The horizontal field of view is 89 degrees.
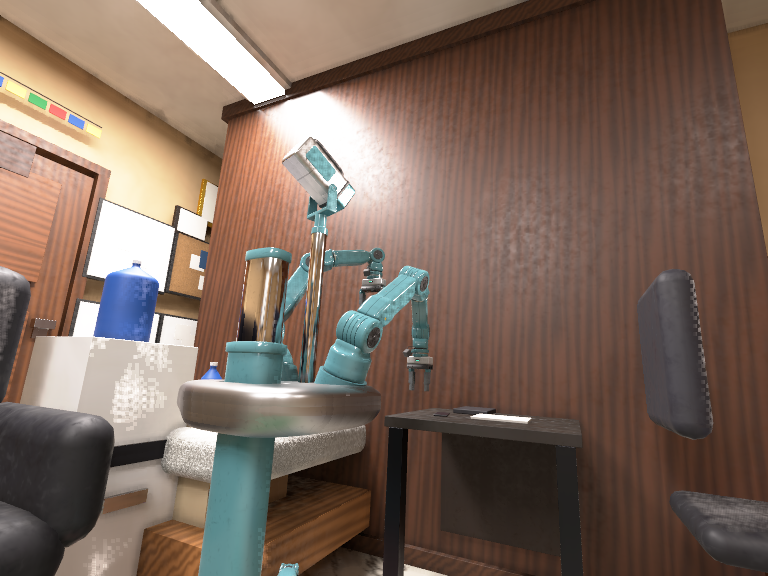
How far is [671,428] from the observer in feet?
3.751

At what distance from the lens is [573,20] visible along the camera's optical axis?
2231 millimetres

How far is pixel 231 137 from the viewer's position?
3.339m

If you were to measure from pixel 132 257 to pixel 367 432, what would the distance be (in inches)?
97.09

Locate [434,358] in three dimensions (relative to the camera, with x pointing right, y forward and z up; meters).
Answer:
(0.279, 2.141, -0.390)

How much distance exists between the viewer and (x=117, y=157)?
328.4cm

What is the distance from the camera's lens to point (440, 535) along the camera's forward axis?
6.326 ft

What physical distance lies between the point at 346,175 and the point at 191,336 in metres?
2.215

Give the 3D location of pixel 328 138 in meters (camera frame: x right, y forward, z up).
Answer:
(-0.408, 2.849, 1.100)

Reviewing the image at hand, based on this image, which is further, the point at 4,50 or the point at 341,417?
the point at 4,50

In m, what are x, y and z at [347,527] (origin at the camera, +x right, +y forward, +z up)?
(-0.179, 1.895, -1.172)

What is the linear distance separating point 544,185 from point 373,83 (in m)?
1.482

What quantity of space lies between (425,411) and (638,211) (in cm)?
140.6

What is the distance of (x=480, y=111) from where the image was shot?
7.740 feet

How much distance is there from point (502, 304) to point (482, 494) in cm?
94.2

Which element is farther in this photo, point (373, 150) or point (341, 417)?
point (373, 150)

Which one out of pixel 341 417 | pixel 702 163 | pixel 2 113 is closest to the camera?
pixel 341 417

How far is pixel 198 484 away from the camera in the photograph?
5.153 feet

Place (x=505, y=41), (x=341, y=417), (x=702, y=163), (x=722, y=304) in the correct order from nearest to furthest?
1. (x=341, y=417)
2. (x=722, y=304)
3. (x=702, y=163)
4. (x=505, y=41)

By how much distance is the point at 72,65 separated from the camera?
3014 mm

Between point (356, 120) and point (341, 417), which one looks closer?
point (341, 417)

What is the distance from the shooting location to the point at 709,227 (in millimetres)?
1734

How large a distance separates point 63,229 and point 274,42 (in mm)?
2032
